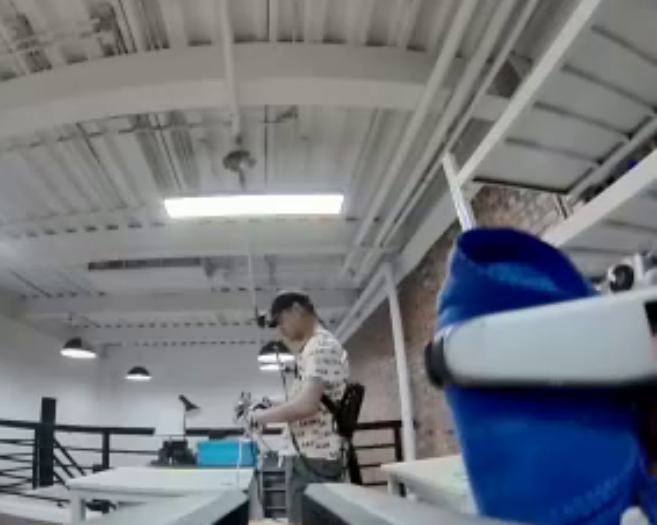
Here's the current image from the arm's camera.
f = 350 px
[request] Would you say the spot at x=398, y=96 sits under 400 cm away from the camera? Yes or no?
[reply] Yes.
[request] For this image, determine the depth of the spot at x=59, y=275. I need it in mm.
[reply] Close to 3186 mm.
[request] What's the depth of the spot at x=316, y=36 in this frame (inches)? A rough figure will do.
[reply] I'd estimate 71 in.
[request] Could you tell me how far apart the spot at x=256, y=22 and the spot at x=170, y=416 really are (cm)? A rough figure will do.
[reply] Estimated: 231 cm.
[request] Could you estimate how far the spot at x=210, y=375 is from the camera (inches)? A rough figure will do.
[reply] 154 in, roughly.
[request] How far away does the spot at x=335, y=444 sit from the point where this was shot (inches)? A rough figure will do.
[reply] Estimated at 50 in.
